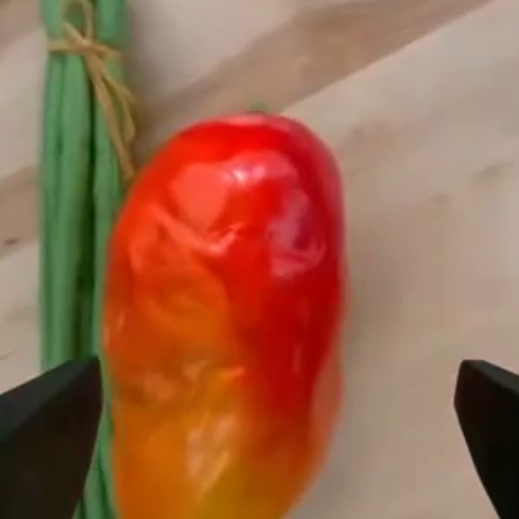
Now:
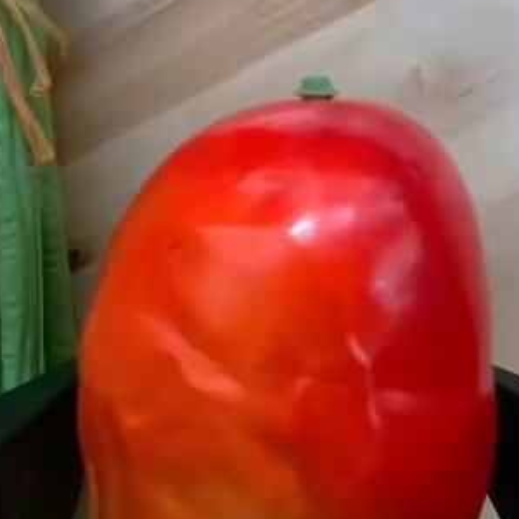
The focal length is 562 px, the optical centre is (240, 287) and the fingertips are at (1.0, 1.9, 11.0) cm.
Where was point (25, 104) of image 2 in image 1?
[120, 143]
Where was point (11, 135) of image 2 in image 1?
[111, 162]
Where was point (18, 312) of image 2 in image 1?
[106, 273]
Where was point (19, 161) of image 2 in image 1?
[114, 177]
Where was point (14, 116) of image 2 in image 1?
[114, 151]
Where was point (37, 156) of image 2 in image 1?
[124, 174]
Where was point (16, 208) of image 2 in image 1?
[110, 206]
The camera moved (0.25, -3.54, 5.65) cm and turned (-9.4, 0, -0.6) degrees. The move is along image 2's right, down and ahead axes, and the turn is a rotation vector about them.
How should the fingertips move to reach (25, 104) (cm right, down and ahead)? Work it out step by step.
Match in image 1: (120, 143)
Lens distortion: small
Without the rotation = (120, 143) rotated by (9.4, 0, 0.6) degrees = (115, 38)
Disparity in x = 115 - 25 = 90 px
Pixels from centre = 115 - 240 = -125 px
Depth = (focal length * move right - pixels from centre * move ahead) / disparity = (562 * 0.25 - (-125) * 5.65) / 90 = (140.5 - (-706.25)) / 90 = 846.75 / 90 = 9.4 cm
Right of the camera = (x - centre x) * depth / focal length = (25 - 240) * 9.4 / 562 = -3.6 cm
Down from the camera = (y - centre y) * depth / focal length = (104 - 287) * 9.4 / 562 = -3.1 cm
From the fingertips = (right, down, depth) - fingertips = (-3.6, -3.1, 9.4) - (1.0, 1.9, 11.0) = (-4.6, -5.0, -1.6) cm
Between the fingers? no
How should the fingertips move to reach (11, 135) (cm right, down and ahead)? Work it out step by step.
Match in image 1: (111, 162)
Lens distortion: small
Without the rotation = (111, 162) rotated by (9.4, 0, 0.6) degrees = (106, 59)
Disparity in x = 106 - 11 = 95 px
Pixels from centre = 106 - 240 = -134 px
Depth = (focal length * move right - pixels from centre * move ahead) / disparity = (562 * 0.25 - (-134) * 5.65) / 95 = (140.5 - (-757.1)) / 95 = 897.6 / 95 = 9.4 cm
Right of the camera = (x - centre x) * depth / focal length = (11 - 240) * 9.4 / 562 = -3.8 cm
Down from the camera = (y - centre y) * depth / focal length = (135 - 287) * 9.4 / 562 = -2.5 cm
From the fingertips = (right, down, depth) - fingertips = (-3.8, -2.5, 9.4) - (1.0, 1.9, 11.0) = (-4.8, -4.4, -1.6) cm
Between the fingers? no
